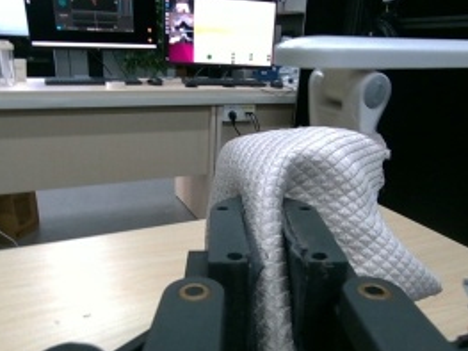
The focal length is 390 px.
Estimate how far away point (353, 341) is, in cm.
6.5
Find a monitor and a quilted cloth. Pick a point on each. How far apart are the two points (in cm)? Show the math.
Monitor: pixel (217, 25), depth ≈ 206.5 cm
Quilted cloth: pixel (314, 164), depth ≈ 10.8 cm
Difference in the image plane ≈ 94.8 cm
Depth difference = 206.5 − 10.8 = 195.7 cm
Distance = √(difference in the image plane² + depth difference²) = √(94.8² + 195.7²) = 217.5 cm
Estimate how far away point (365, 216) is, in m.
0.113
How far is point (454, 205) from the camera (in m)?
1.356
